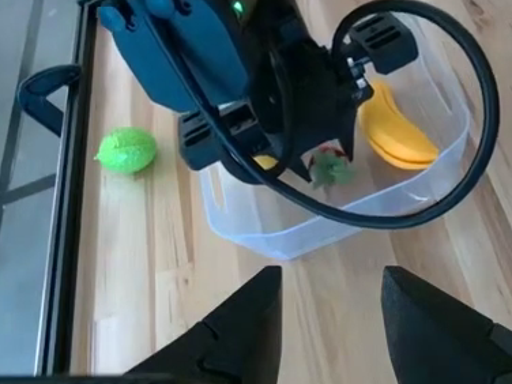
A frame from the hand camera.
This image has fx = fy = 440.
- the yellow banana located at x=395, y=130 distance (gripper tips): 10.2 in
